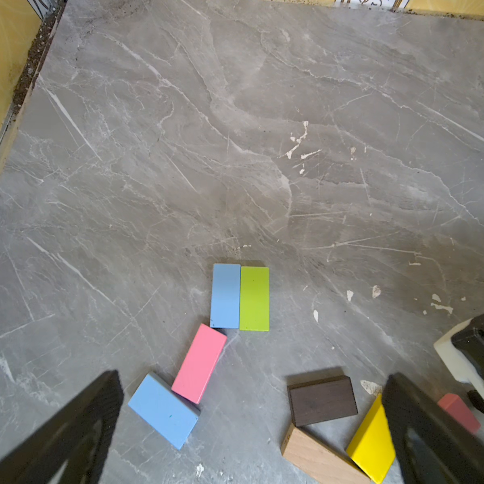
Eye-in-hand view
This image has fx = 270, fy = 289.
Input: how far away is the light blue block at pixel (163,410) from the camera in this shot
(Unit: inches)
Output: 9.6 inches from the camera.
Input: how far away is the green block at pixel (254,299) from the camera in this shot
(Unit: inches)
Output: 10.8 inches from the camera.
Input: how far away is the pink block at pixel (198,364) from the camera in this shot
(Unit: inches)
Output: 10.0 inches from the camera.
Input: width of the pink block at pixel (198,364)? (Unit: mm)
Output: Approximately 29 millimetres.
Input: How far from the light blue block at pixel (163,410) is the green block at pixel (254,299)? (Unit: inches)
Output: 4.9 inches
